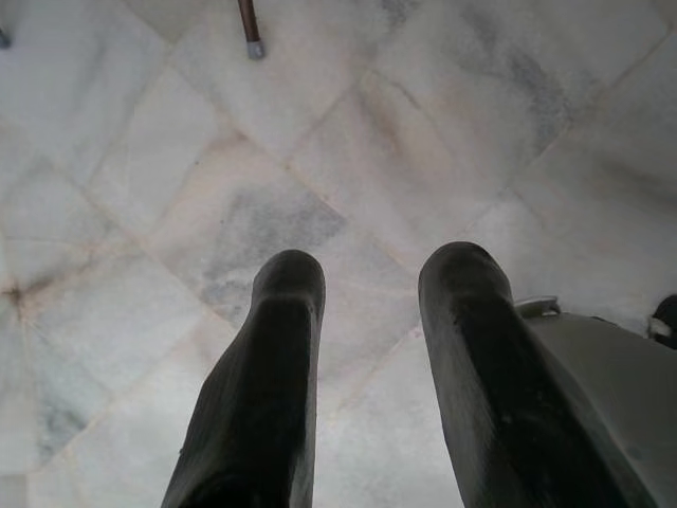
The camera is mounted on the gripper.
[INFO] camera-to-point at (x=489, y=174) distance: 23 inches
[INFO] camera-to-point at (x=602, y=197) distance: 23 inches
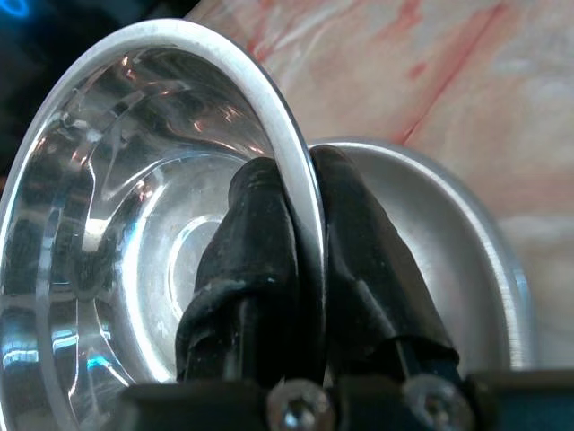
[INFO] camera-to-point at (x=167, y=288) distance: 6 inches
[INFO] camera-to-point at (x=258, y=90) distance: 3 inches
